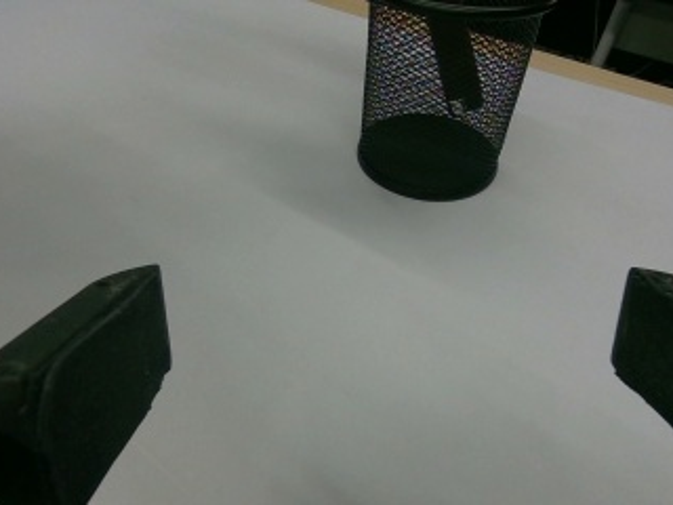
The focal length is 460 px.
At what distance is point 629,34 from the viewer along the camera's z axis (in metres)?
1.345

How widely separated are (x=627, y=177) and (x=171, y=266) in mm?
262

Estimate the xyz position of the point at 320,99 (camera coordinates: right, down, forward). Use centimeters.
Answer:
(-1.1, -10.7, 32.2)

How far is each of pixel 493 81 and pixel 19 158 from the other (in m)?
0.261

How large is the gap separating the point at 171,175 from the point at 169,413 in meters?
0.142

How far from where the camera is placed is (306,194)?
0.820 ft

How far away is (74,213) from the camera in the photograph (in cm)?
23.4

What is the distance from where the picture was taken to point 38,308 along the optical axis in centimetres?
19.4

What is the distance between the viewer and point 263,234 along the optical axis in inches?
8.97

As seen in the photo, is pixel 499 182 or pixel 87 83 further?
pixel 87 83

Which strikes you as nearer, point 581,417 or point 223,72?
point 581,417

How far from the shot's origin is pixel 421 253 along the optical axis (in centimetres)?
22.1

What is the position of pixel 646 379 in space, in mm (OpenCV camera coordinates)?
(54, 22, 78)

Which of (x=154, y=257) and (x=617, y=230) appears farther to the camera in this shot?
(x=617, y=230)

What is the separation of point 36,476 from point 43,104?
1.067 feet

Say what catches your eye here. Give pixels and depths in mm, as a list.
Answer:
- cup (446, 104): 210 mm

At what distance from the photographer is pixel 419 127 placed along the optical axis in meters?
0.222

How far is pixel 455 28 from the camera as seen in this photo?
0.610 ft
